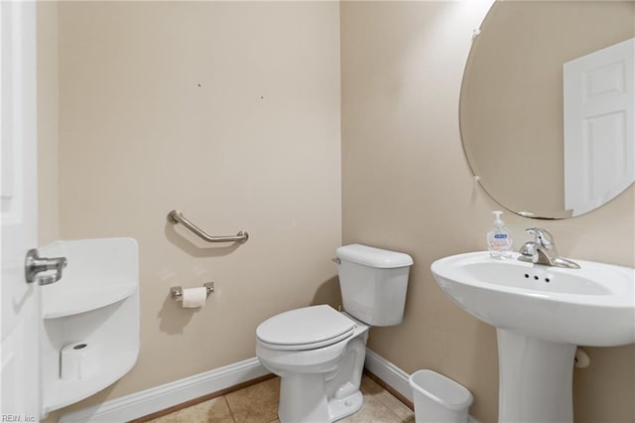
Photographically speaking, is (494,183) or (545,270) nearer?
(545,270)

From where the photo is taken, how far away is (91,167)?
47.6 inches

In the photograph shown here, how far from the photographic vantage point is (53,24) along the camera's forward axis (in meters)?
1.10

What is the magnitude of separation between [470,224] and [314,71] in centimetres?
131

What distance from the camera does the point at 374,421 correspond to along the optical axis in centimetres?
130

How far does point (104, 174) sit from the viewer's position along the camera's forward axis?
1.23 m

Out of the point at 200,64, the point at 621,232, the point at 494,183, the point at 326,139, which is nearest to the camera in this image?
the point at 621,232

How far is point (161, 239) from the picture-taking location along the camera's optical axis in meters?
1.35

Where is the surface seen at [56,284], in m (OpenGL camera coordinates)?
(-1.05, -0.29, -1.13)

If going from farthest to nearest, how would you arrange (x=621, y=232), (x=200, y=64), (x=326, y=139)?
(x=326, y=139) > (x=200, y=64) > (x=621, y=232)

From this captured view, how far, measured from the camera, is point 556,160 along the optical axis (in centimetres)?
93

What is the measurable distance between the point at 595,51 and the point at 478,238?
0.68m

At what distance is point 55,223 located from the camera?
1120mm

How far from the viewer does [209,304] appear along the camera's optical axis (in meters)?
1.47

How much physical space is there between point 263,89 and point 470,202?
4.04 feet

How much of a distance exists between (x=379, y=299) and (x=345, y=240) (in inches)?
21.7

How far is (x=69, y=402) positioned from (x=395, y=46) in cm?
209

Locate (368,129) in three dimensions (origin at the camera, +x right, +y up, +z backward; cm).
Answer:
(30, 48, -166)

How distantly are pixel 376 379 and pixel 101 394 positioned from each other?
4.43 feet

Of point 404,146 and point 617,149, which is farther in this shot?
point 404,146

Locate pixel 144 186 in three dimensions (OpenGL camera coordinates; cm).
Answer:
(-81, 12, -131)

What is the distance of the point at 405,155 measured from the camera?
1433 millimetres

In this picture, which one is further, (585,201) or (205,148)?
(205,148)
